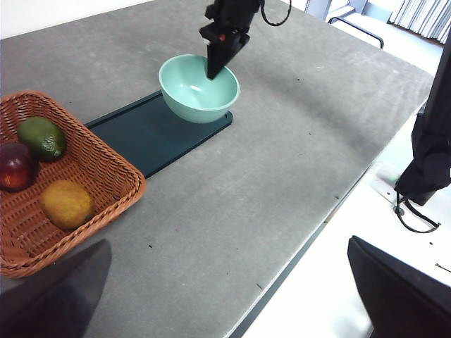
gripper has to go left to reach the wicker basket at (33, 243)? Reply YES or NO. YES
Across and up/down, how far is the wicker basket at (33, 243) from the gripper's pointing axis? left by 25.6 centimetres, down by 16.4 centimetres
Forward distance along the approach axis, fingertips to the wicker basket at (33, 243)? approximately 25.0 centimetres
